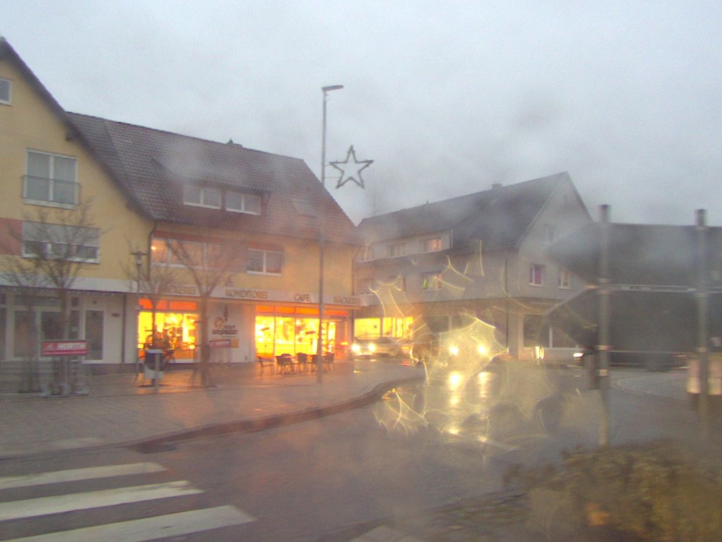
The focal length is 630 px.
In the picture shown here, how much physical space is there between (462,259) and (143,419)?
126 ft

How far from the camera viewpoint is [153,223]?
1087 inches

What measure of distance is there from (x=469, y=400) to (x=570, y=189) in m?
37.3

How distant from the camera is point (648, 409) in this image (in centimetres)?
1114

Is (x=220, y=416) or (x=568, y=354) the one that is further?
(x=220, y=416)

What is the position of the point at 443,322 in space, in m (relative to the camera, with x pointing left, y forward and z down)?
(-5.93, 46.41, 3.67)

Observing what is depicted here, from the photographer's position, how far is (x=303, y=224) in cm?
3260

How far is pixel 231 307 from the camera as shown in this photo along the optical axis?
2980 centimetres

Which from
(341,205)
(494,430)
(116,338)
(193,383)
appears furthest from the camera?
(341,205)

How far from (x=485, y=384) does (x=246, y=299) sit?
53.9 ft

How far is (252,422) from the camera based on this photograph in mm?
9343

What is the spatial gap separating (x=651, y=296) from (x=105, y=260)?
983 inches

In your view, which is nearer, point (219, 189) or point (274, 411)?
point (274, 411)

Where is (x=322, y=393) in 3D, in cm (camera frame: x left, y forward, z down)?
(79, 1267, 240)

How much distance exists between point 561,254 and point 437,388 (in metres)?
10.9

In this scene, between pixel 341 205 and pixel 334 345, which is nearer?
pixel 334 345

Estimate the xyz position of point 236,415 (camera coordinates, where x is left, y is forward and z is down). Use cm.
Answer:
(190, 935, 211)

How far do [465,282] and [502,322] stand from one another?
4.18 meters

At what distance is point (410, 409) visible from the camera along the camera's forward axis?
437 inches

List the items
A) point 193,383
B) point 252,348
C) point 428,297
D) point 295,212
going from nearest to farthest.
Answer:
1. point 193,383
2. point 252,348
3. point 295,212
4. point 428,297

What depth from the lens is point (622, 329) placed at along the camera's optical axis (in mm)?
4896

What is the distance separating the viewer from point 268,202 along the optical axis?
3301cm

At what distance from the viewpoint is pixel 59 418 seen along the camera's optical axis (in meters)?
8.97
